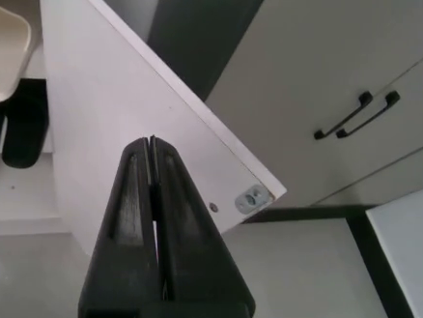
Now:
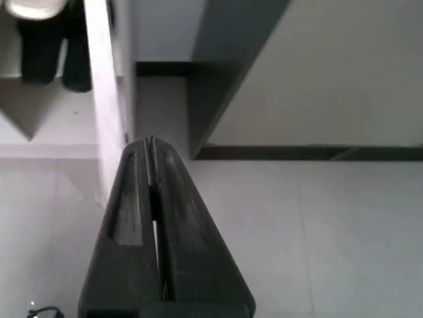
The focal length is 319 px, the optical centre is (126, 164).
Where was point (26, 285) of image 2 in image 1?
out of view
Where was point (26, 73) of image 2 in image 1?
out of view
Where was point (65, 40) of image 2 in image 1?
[6, 119]
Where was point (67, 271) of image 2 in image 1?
out of view
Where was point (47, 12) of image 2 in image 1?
out of view
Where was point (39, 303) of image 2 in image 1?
out of view
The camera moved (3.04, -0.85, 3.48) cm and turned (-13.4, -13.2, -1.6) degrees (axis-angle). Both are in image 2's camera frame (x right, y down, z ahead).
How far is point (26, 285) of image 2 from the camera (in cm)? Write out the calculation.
Same point in image 1: out of view, so can't triangulate
Estimated depth: about 93.6 cm
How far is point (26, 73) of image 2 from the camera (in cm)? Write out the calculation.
Same point in image 1: out of view, so can't triangulate
Estimated depth: about 63.1 cm
